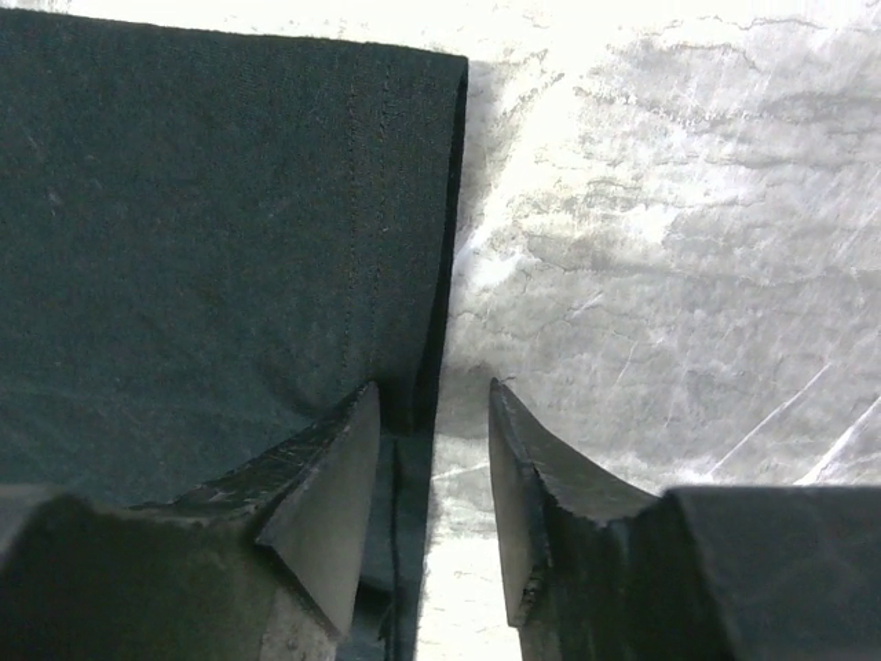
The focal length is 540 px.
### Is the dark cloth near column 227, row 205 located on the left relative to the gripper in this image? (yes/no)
yes

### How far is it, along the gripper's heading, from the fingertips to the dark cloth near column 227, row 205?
Approx. 2.7 cm.

